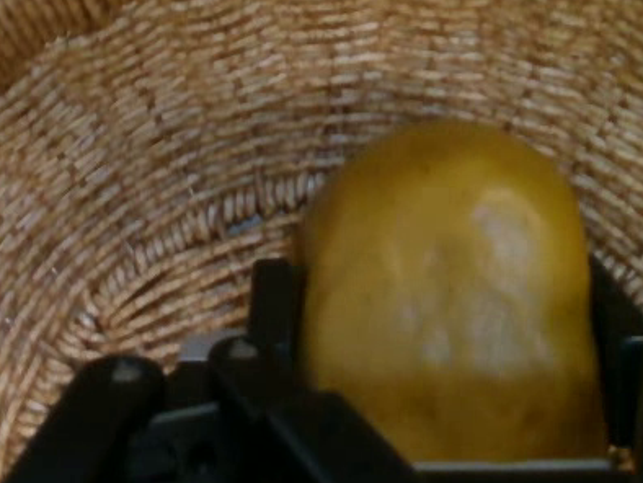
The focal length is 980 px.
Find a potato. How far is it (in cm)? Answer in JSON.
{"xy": [443, 232], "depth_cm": 15.9}
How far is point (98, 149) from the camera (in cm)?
22.9
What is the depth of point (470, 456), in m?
0.15
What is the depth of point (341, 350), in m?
0.16
